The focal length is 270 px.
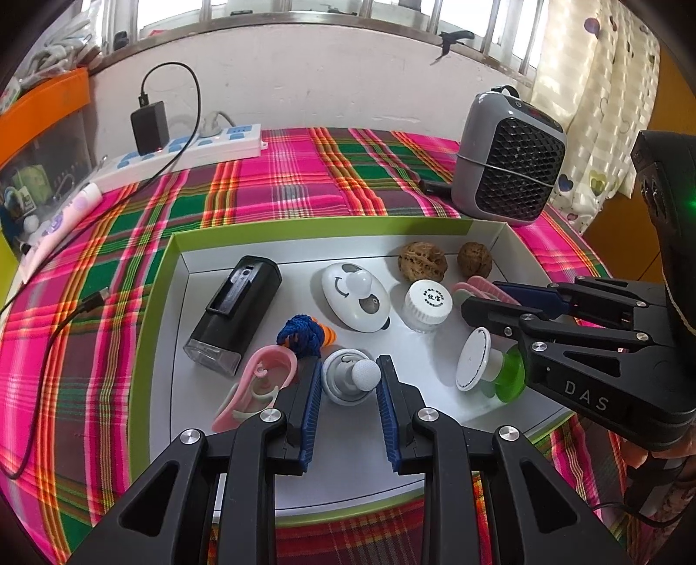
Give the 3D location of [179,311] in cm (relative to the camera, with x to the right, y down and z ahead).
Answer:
(-9.8, 0.9, 13.4)

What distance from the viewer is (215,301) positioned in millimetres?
120

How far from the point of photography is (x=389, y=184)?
0.860ft

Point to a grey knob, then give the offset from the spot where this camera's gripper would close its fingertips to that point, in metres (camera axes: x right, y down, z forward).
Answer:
[349, 383], offset (0.001, 0.001, -0.023)

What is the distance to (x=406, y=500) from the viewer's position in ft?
0.220

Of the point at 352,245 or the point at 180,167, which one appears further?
the point at 180,167

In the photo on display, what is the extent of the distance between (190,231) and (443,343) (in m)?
0.160

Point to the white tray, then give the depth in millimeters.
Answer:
[355,463], 102 millimeters

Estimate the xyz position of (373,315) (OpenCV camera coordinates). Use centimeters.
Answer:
(1.2, 1.0, 13.4)

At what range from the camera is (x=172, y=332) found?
121 millimetres

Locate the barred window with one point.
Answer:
(305,12)

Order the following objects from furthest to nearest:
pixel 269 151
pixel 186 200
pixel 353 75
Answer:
1. pixel 353 75
2. pixel 269 151
3. pixel 186 200

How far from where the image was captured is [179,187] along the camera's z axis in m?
0.226

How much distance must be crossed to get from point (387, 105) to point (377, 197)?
329mm

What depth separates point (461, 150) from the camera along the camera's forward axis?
0.201 meters

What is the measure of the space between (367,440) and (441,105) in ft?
1.936

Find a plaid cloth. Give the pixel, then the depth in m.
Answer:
(305, 174), 0.256 m

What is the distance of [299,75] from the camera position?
338 mm

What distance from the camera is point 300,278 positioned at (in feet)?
0.534

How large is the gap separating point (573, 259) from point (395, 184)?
237mm

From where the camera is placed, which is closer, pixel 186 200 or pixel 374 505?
pixel 374 505

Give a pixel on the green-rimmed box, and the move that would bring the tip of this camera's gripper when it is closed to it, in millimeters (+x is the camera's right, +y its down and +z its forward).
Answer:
(161, 304), offset (-93, -30, -20)
